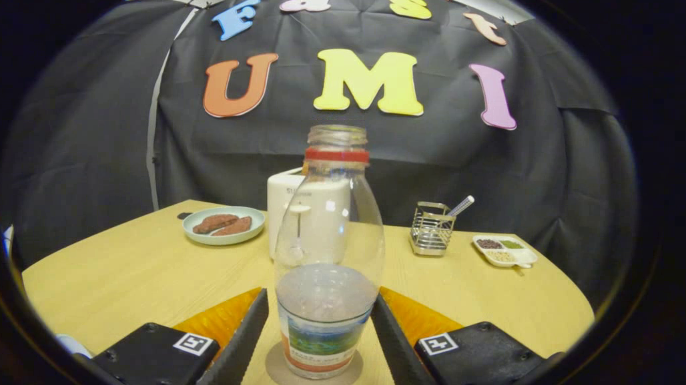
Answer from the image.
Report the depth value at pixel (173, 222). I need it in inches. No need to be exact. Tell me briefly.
In this image, the depth of pixel (173, 222) is roughly 19 inches.
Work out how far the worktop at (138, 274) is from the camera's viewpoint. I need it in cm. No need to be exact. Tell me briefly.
From the lens, the worktop at (138, 274) is about 23 centimetres away.
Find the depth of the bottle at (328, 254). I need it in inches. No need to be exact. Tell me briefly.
Seen from the camera, the bottle at (328, 254) lies at a depth of 4 inches.
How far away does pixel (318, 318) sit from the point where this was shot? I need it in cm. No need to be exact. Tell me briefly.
The camera is separated from pixel (318, 318) by 10 centimetres.
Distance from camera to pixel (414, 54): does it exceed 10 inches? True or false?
true
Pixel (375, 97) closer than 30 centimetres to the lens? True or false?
false
